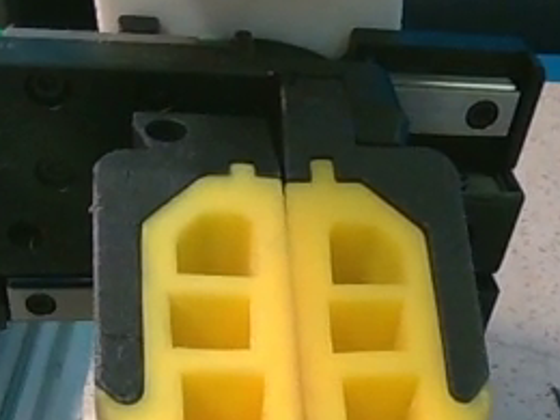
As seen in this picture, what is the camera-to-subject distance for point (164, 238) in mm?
115

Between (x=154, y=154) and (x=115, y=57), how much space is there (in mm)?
19

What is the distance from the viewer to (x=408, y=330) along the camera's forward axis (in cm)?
11.2

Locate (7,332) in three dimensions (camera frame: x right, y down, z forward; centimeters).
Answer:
(-13.0, 5.9, 40.4)

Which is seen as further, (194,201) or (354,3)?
(354,3)

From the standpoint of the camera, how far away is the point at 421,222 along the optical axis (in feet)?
0.40

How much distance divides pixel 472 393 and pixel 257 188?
4.2 cm

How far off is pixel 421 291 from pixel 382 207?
1.5cm

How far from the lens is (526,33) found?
2.340 feet

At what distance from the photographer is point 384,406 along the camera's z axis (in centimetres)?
10.8

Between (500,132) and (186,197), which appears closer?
(186,197)

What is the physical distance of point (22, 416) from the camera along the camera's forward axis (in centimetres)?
36.2

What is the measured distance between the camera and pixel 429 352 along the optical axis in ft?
0.36

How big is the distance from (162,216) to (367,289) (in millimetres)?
30

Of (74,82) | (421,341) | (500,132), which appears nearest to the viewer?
(421,341)

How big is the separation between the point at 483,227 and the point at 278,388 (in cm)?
7.2

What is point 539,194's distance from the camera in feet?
1.69

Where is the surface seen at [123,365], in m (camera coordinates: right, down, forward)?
(-0.019, 0.019, 0.103)

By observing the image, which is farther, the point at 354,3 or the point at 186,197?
the point at 354,3

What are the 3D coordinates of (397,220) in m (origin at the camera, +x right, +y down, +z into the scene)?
(0.017, 0.002, 0.122)

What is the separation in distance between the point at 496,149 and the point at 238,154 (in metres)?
0.06

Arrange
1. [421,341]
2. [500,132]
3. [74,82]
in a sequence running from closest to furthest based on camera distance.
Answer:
[421,341] < [74,82] < [500,132]

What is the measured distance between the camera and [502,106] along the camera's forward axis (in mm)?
156
